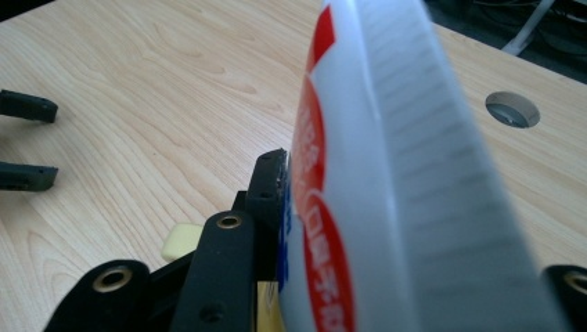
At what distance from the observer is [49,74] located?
0.330 m

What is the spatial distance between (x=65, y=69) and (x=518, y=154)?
469 millimetres

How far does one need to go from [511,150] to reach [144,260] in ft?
1.040

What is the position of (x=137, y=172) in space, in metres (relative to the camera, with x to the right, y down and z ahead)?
(-0.133, 0.006, 0.257)

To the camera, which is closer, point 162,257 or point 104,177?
point 162,257

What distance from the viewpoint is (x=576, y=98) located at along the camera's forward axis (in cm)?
30.0

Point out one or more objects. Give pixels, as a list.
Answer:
- white-and-red toothpaste tube (388, 172)

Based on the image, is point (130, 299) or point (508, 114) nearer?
point (130, 299)

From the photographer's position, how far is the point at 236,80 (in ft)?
1.049

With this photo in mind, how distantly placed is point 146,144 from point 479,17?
1.718 meters

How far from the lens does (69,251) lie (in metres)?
0.221

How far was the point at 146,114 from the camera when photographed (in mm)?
295

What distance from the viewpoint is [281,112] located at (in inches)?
11.57

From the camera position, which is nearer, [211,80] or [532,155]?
[532,155]

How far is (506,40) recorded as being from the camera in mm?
1344

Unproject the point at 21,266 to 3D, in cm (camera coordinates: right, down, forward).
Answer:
(-19.5, 7.2, 21.5)

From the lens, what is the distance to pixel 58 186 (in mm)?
251

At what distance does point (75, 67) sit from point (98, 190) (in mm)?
180
